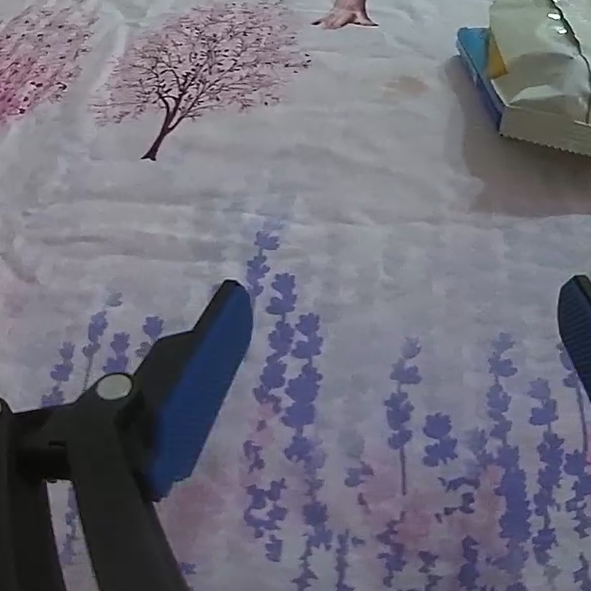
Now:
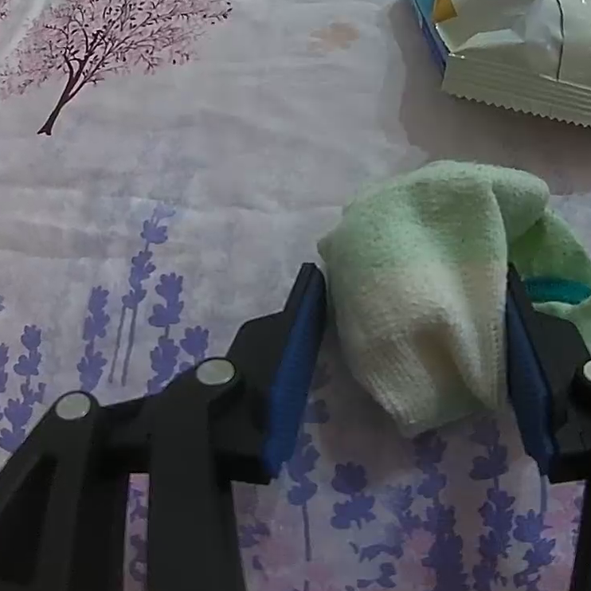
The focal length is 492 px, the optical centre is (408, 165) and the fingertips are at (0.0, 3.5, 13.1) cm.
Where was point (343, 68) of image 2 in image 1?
[414, 114]
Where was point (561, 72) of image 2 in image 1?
out of view
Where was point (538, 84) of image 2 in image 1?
[574, 128]
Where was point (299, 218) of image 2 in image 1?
[390, 230]
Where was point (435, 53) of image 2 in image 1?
[489, 103]
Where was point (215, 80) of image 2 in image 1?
[305, 120]
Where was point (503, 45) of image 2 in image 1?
[547, 98]
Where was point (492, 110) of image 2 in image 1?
[537, 148]
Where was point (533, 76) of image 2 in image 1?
[569, 122]
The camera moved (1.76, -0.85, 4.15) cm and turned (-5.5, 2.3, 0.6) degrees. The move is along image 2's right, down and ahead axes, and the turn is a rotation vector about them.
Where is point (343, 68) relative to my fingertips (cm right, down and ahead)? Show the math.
In image 1: (414, 114)
Lens distortion: small
Corrected for the turn = (414, 114) rotated by (5.5, -2.3, -0.6) degrees = (393, 66)
Parallax in x = 393 − 343 = 50 px
Pixels from centre = 393 − 408 = -15 px
Depth = (focal length × move right − pixels from centre × move ahead) ÷ parallax = (492 × 1.76 − (-15) × 4.15) ÷ 50 = (865.92 − (-62.25)) ÷ 50 = 928.17 ÷ 50 = 18.6 cm
Right of the camera = (x − centre x) × depth ÷ focal length = (343 − 408) × 18.6 ÷ 492 = -2.5 cm
Down from the camera = (y − centre y) × depth ÷ focal length = (68 − 165) × 18.6 ÷ 492 = -3.7 cm
From the fingertips = (right, down, depth) − fingertips = (-2.5, -3.7, 18.6) − (0.0, 3.5, 13.1) = (-2.5, -7.2, 5.5) cm
Is that point where the fingertips would close? no
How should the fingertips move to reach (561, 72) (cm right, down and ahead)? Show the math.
In image 1: out of view, so can't triangulate
Depth by eye ≈ 14.5 cm
Right of the camera ≈ 4.8 cm
Down from the camera ≈ -2.9 cm
From the fingertips = (right, down, depth) − fingertips = (4.8, -2.9, 14.5) − (0.0, 3.5, 13.1) = (4.8, -6.4, 1.4) cm
Is that point where the fingertips would close? no
